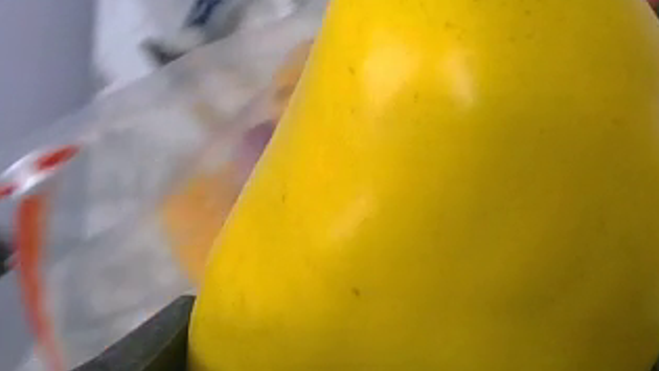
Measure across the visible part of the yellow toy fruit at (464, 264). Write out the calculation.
True span ≈ 5.7 cm
Endpoints: (258, 165), (658, 357)
Apparent span = √((658 - 258)² + (357 - 165)²) = 444 px
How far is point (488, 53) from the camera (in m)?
0.086
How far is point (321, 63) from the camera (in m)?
0.096
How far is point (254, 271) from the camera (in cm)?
10.1
